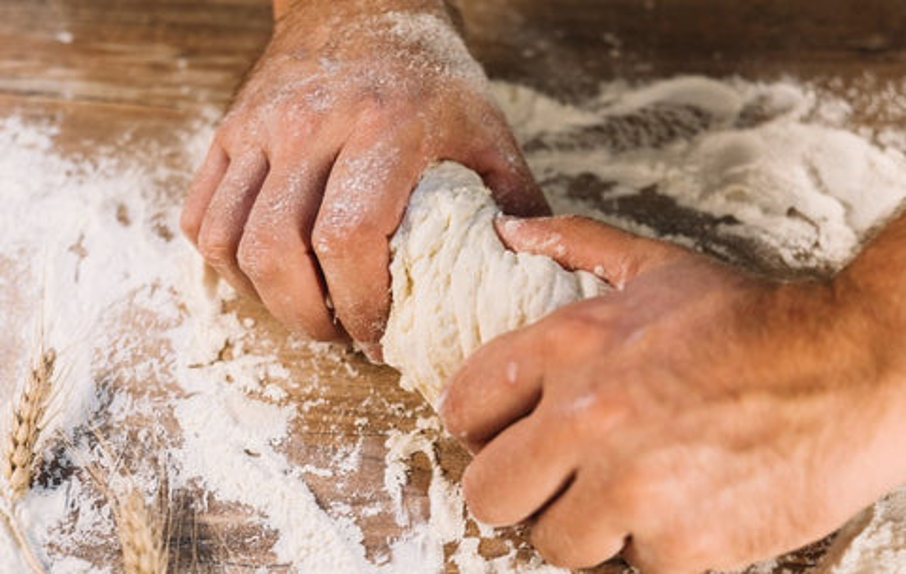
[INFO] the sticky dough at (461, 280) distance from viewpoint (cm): 48.7
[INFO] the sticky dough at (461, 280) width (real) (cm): 8.0
